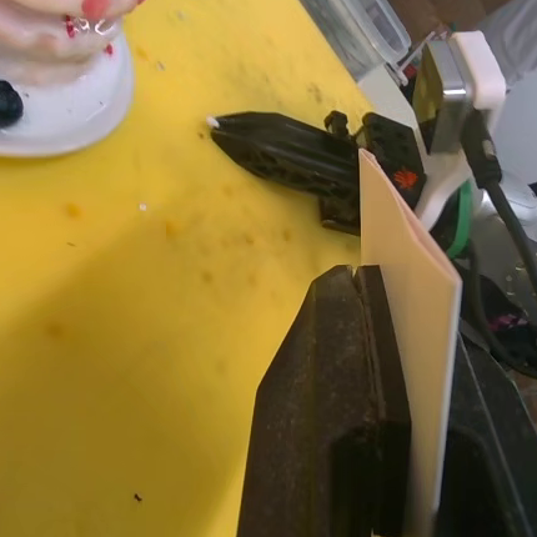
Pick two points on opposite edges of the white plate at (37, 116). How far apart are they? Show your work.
Real size ≈ 2.2 cm
Edge pixels: (24, 85), (54, 155)
Size in pixels = √((54 - 24)² + (155 - 85)²) = 76 px
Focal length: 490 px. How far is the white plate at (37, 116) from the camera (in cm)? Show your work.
Distance = focal length · real size / size in pixels = 490 · 2.2 / 76 = 14.2 cm
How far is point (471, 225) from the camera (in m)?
0.272
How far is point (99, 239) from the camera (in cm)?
15.4
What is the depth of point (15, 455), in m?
0.109
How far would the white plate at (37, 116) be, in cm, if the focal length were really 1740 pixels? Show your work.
Distance = focal length · real size / size in pixels = 1740 · 2.2 / 76 = 50.4 cm
